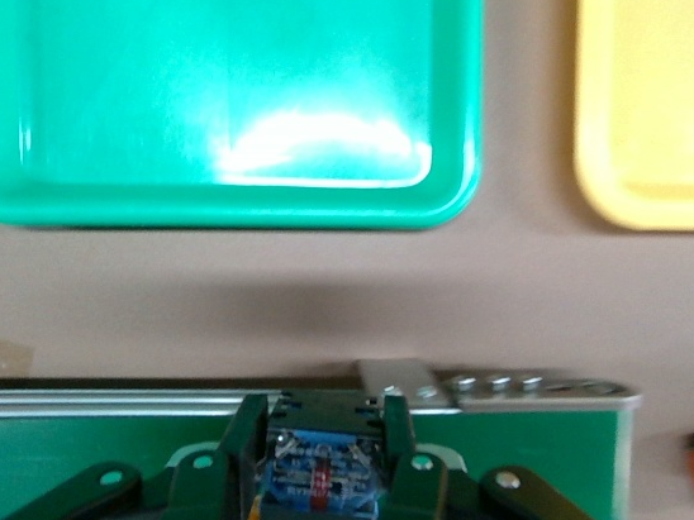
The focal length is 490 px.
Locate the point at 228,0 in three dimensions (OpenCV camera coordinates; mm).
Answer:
(-62, -135, 251)

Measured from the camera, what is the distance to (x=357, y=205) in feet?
0.789

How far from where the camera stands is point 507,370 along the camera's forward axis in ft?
0.884

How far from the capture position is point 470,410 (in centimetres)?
19.9

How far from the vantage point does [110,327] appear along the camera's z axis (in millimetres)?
263

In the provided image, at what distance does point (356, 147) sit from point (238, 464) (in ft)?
0.579

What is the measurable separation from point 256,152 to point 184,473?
0.177 metres

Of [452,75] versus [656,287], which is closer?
[452,75]

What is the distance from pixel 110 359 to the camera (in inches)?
10.41

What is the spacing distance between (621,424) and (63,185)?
0.286 m

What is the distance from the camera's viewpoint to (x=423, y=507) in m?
0.097

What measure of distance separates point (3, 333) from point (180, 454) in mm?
145

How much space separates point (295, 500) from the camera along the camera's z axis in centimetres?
13.9

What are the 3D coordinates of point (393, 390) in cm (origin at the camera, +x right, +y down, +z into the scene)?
(2.0, 5.6, 21.2)

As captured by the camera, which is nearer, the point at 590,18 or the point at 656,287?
the point at 590,18

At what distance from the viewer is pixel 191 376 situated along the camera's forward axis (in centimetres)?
26.6

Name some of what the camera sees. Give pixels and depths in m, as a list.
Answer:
- button (319,480): 0.138 m
